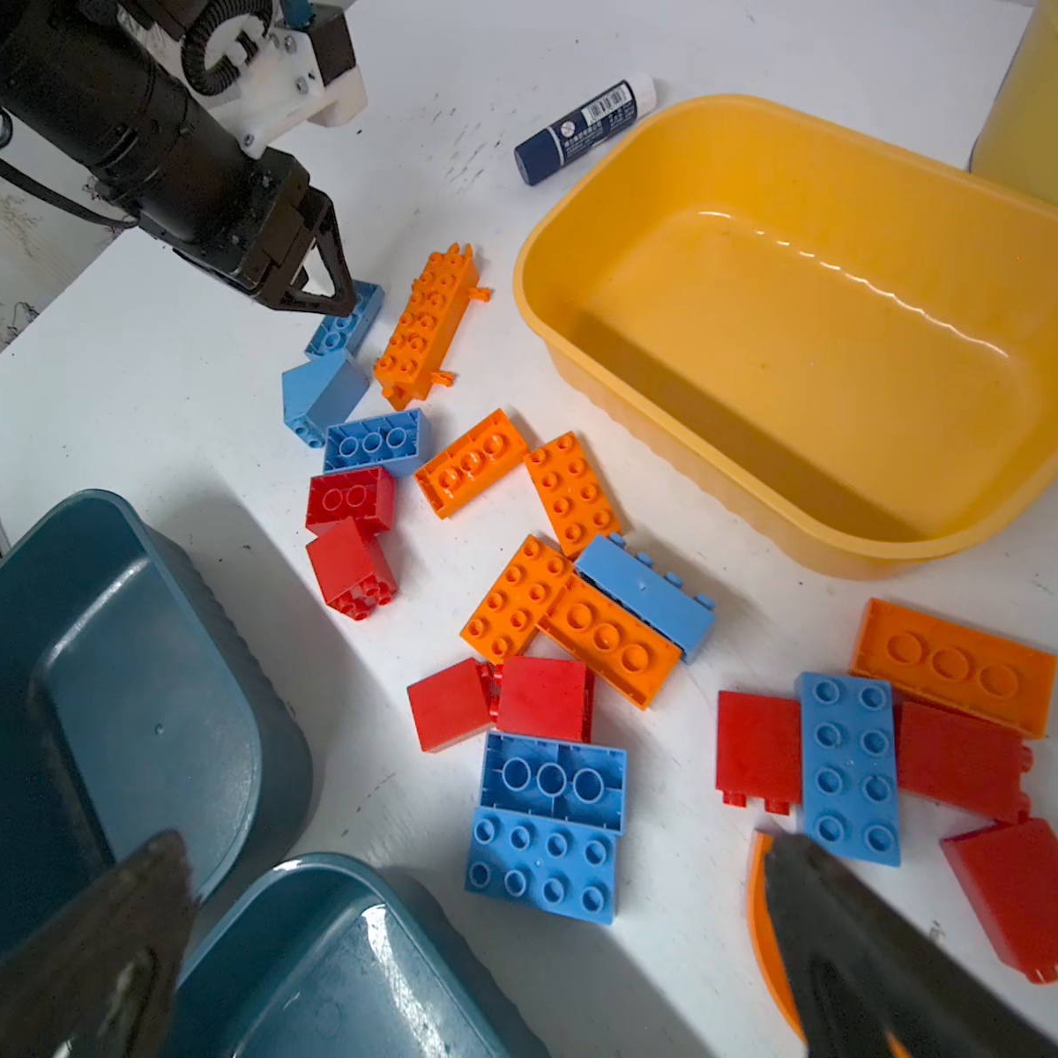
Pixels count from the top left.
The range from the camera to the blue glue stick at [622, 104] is 40.1 cm.
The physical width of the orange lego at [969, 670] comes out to 3.2 cm.
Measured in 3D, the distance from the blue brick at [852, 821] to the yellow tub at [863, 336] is 21.9 cm.
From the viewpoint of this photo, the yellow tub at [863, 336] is 30.6 cm away.
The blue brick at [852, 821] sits 22.5 cm from the camera.
